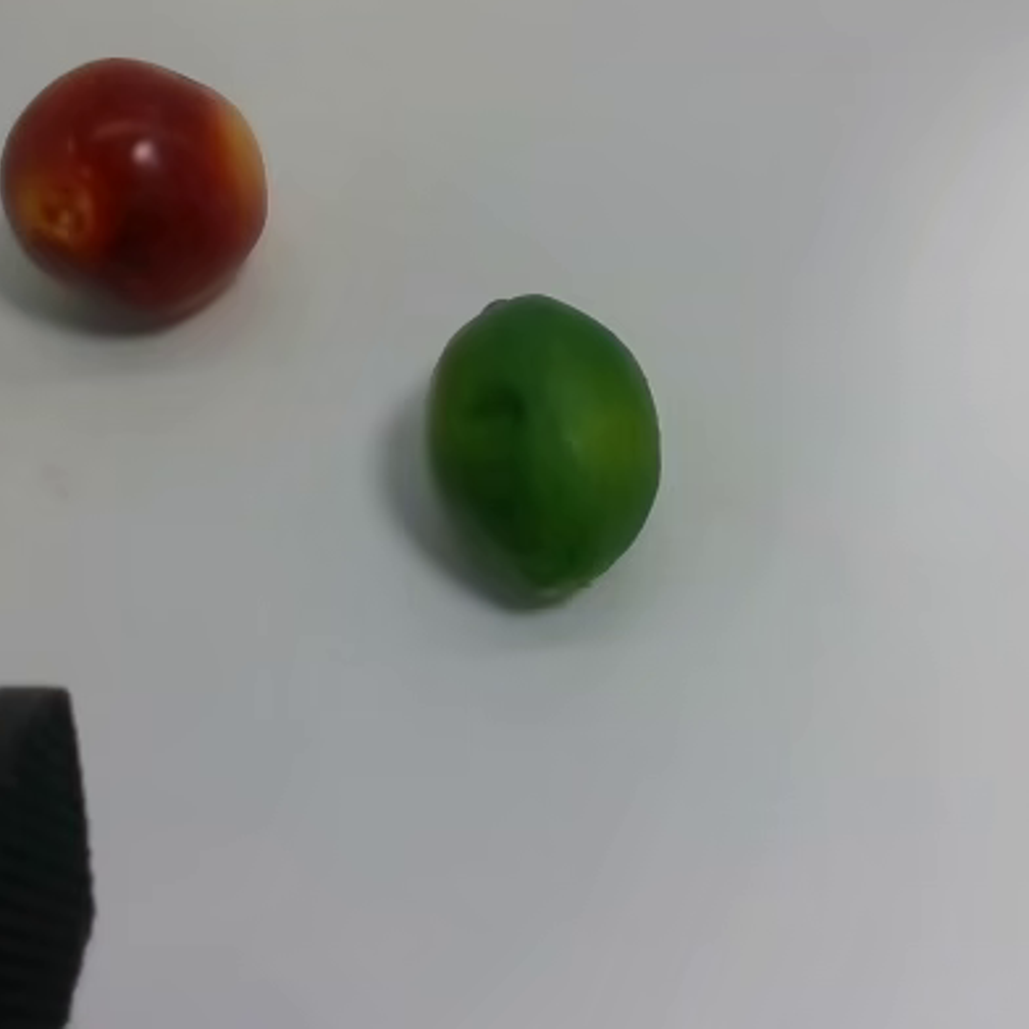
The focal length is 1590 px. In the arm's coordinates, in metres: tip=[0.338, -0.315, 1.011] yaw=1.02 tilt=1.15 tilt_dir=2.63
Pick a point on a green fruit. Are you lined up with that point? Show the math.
Green fruit: pixel (544, 444)
Spot straight below the gripper: below the image
Offset right in the image ≈ -0.020 m
Offset up in the image ≈ 0.220 m
Image right, in the arm's axes = (cos(yaw), sin(yaw)) = (cos(1.02), sin(1.02)) = (0.523, 0.852)
Image up, in the arm's axes = (-sin(yaw), cos(yaw)) = (-0.852, 0.523)
Move = offset right * image right + offset up * image up = -0.020 * (0.523, 0.852) + 0.220 * (-0.852, 0.523) = (-0.198, 0.098) m
New position = tip + move = (0.338, -0.315) + (-0.198, 0.098) = (0.140, -0.217) m
Length of the move = sqrt((-0.198)^2 + 0.098^2) = 0.221 m
Lined up (within 0.02 m)? 0.221 >= 0.02, so no
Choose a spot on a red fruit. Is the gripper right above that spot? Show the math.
Red fruit: pixel (135, 190)
Spot straight below the gripper: below the image
Offset right in the image ≈ -0.141 m
Offset up in the image ≈ 0.315 m
Image right, in the arm's axes = (cos(yaw), sin(yaw)) = (cos(1.02), sin(1.02)) = (0.523, 0.852)
Image up, in the arm's axes = (-sin(yaw), cos(yaw)) = (-0.852, 0.523)
Move = offset right * image right + offset up * image up = -0.141 * (0.523, 0.852) + 0.315 * (-0.852, 0.523) = (-0.342, 0.045) m
New position = tip + move = (0.338, -0.315) + (-0.342, 0.045) = (-0.004, -0.270) m
Length of the move = sqrt((-0.342)^2 + 0.045^2) = 0.345 m
Lined up (within 0.02 m)? 0.345 >= 0.02, so no
